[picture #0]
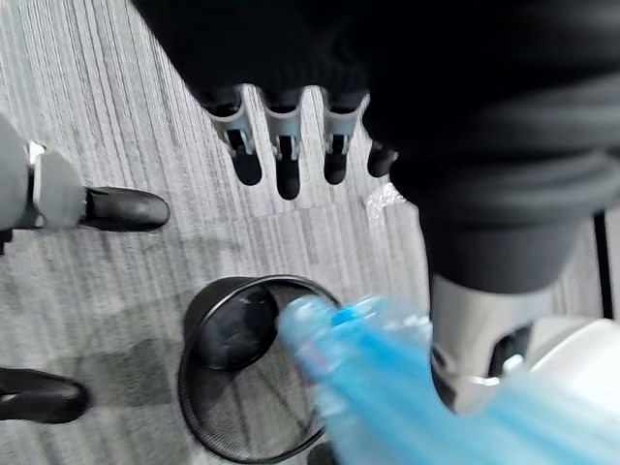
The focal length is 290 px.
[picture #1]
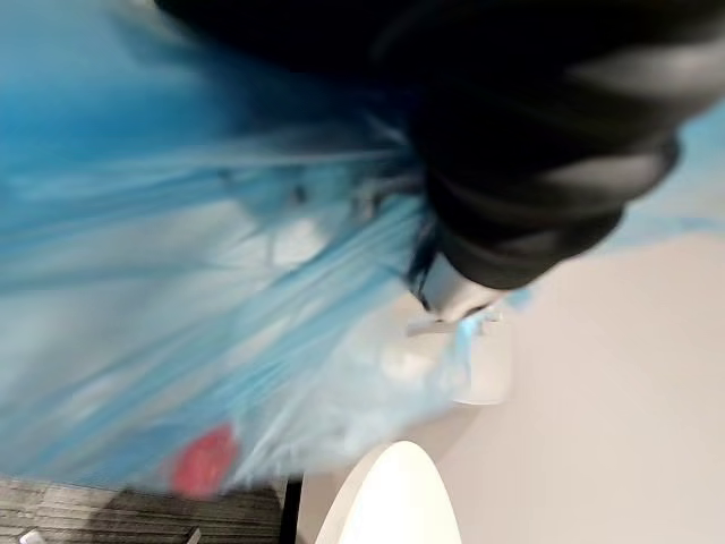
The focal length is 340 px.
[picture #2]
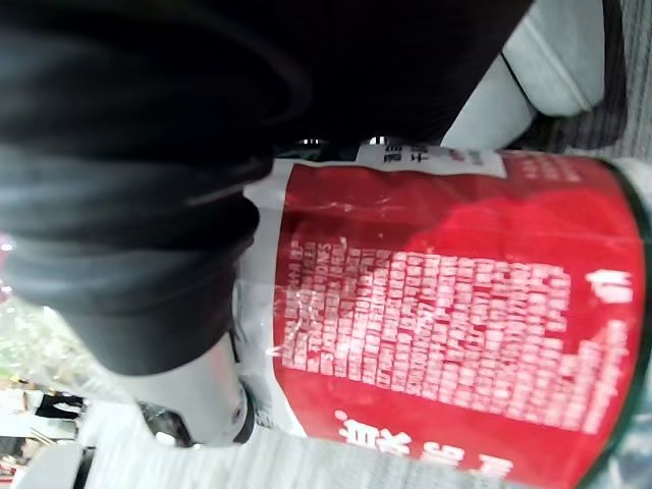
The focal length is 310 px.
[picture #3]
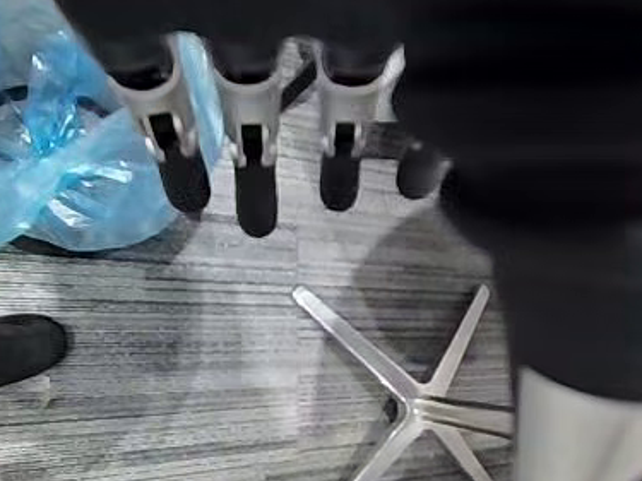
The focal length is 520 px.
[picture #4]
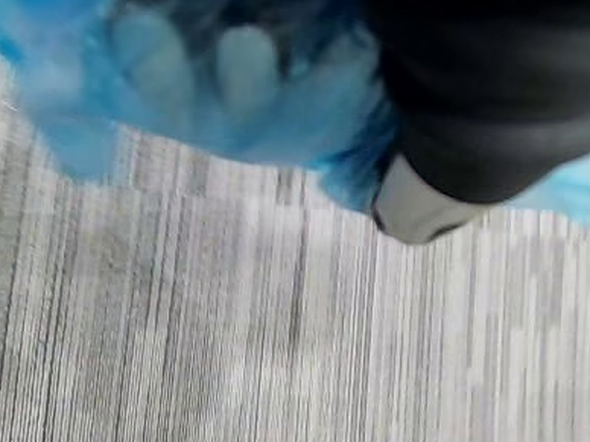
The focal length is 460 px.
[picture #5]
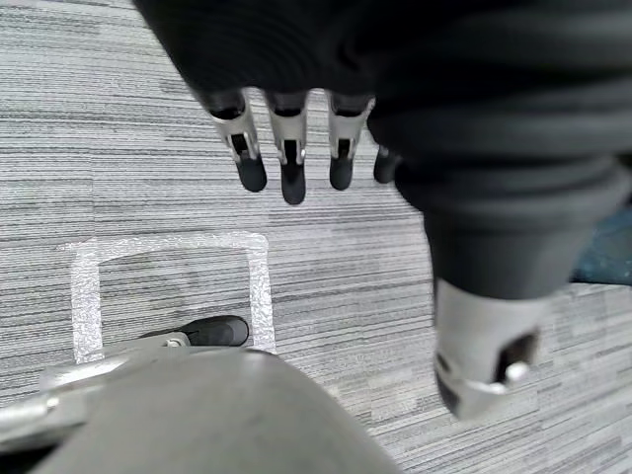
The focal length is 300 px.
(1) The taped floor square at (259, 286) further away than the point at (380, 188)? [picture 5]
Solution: no
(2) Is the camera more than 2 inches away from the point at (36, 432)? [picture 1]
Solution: yes
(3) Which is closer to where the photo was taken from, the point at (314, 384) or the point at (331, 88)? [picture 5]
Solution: the point at (331, 88)
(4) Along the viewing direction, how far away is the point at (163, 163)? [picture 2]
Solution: 1.8 inches
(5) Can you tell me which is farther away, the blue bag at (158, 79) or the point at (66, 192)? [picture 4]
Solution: the point at (66, 192)
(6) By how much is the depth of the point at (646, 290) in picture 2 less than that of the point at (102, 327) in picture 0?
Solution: 15.8 inches
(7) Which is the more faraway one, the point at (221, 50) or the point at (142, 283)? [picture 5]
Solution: the point at (142, 283)
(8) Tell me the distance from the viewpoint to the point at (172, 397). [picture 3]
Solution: 22.3 inches
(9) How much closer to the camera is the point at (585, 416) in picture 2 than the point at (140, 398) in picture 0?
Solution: 16.6 inches
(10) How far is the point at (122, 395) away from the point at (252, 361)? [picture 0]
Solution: 8.4 inches
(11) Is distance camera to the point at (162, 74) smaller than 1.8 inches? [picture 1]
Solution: no
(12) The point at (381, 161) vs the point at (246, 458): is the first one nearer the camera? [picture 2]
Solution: yes
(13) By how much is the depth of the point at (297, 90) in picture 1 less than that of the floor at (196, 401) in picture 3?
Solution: 19.4 inches
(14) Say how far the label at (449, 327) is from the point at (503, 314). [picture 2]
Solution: 0.5 inches
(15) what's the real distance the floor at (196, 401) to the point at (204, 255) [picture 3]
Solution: 6.8 inches
